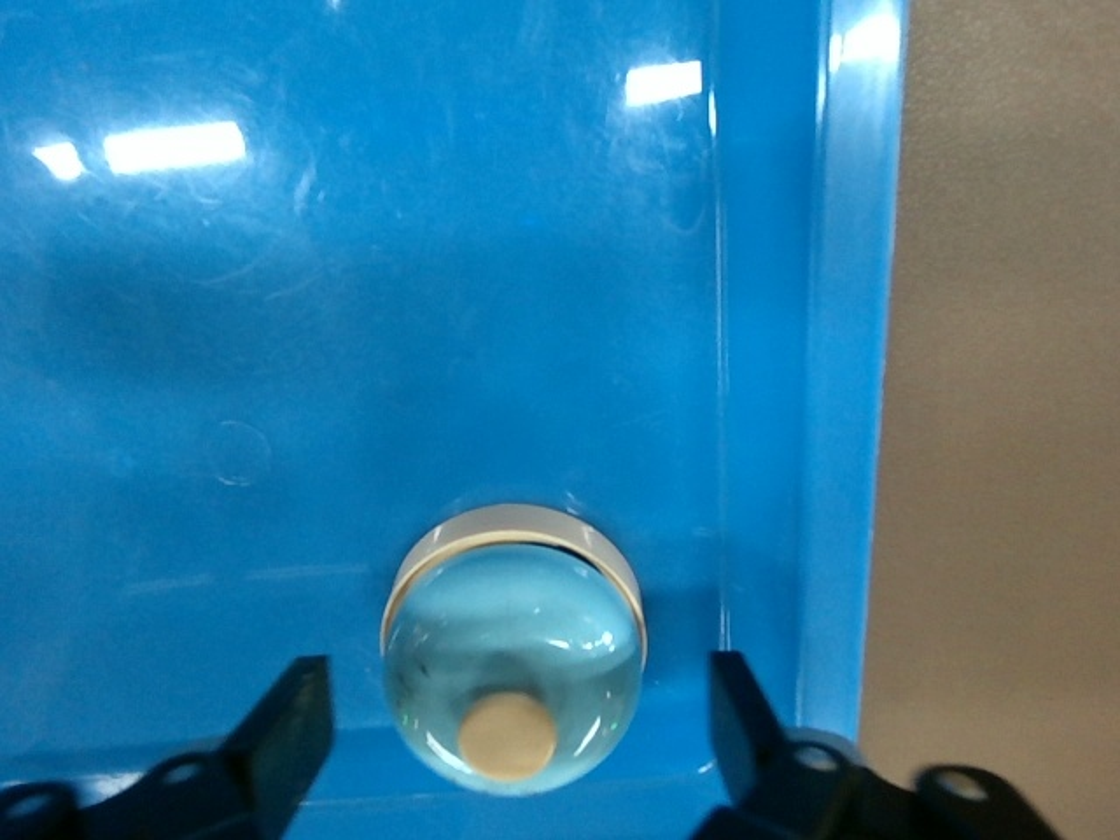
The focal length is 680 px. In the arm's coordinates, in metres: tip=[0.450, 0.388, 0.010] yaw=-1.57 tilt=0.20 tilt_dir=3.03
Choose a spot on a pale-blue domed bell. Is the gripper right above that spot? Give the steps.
Pale-blue domed bell: pixel (515, 651)
Where the gripper would land: (519, 669)
Gap right in the image ≈ 0.001 m
Gap up in the image ≈ 0.021 m
Image right, in the arm's axes = (cos(yaw), sin(yaw)) = (cos(-1.57), sin(-1.57)) = (0.001, -1.000)
Image up, in the arm's axes = (-sin(yaw), cos(yaw)) = (1.000, 0.001)
Move = gap right · image right + gap up · image up = 0.001 · (0.001, -1.000) + 0.021 · (1.000, 0.001) = (0.021, -0.001) m
Target = tip + move = (0.450, 0.388) + (0.021, -0.001) = (0.471, 0.387) m
Distance to move = √(0.021² + (-0.001)²) = 0.021 m
Lined up (within 0.02 m)? 0.021 ≥ 0.02, so no
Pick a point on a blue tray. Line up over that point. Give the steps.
Blue tray: pixel (263, 350)
Where the gripper would land: (519, 669)
Gap right in the image ≈ -0.056 m
Gap up in the image ≈ 0.077 m
Image right, in the arm's axes = (cos(yaw), sin(yaw)) = (cos(-1.57), sin(-1.57)) = (0.001, -1.000)
Image up, in the arm's axes = (-sin(yaw), cos(yaw)) = (1.000, 0.001)
Move = gap right · image right + gap up · image up = -0.056 · (0.001, -1.000) + 0.077 · (1.000, 0.001) = (0.077, 0.056) m
Target = tip + move = (0.450, 0.388) + (0.077, 0.056) = (0.527, 0.444) m
Distance to move = √(0.077² + 0.056²) = 0.095 m
Lined up before the move (within 0.02 m)? 0.095 ≥ 0.02, so no
